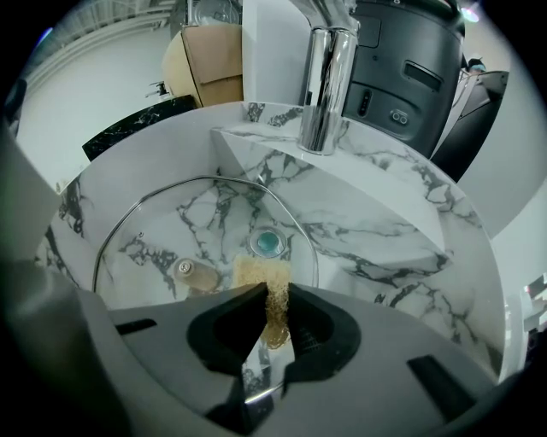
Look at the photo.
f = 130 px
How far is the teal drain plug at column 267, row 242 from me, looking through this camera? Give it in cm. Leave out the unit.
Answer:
20.6
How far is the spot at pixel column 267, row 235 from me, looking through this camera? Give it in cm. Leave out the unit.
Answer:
21.6
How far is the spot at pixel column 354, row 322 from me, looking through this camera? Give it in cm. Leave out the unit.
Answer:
4.7
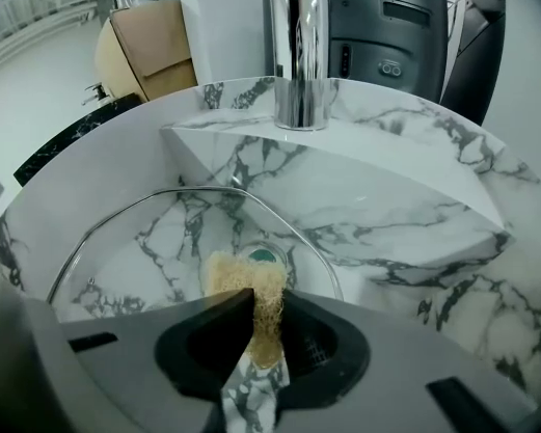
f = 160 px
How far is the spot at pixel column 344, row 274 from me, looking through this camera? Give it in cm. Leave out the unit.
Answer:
16.4
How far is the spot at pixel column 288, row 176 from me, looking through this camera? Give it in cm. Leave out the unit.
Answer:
12.6
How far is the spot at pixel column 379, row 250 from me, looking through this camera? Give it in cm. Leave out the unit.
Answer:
12.3
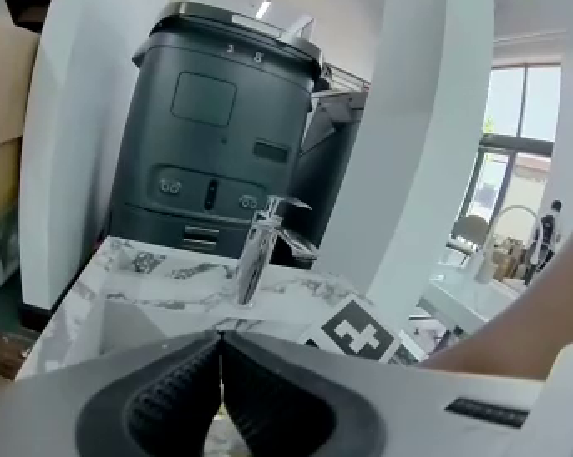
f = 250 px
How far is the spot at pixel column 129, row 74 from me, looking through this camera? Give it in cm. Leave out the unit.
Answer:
82.2
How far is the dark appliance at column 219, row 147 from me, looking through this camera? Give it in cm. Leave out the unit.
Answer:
63.6
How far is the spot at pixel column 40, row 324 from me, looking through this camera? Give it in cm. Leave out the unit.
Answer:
51.5
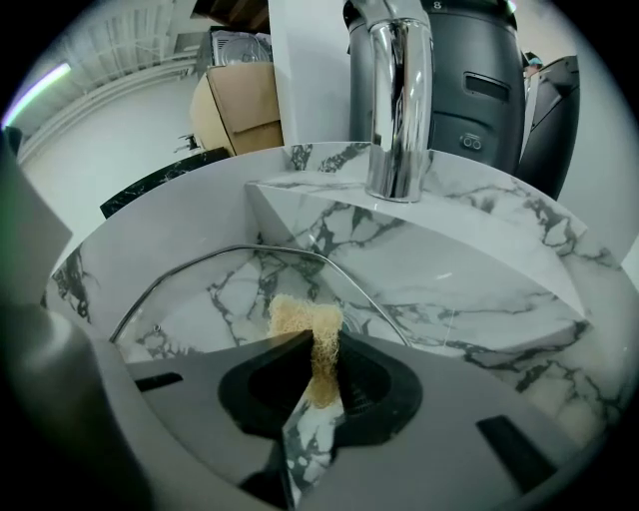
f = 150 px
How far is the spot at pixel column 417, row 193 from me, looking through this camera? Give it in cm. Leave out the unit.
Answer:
10.1
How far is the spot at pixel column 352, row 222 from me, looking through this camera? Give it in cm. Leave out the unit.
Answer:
11.2
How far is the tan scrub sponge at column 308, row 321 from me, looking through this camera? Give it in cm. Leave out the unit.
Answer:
10.4
